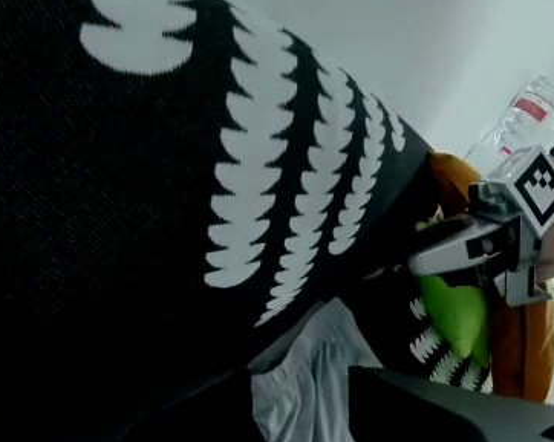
the spot at (282, 109) depth from viewpoint:
0.136 m
depth reading for the spot at (239, 138):
0.126 m
viewer distance to the spot at (467, 182):
0.335 m
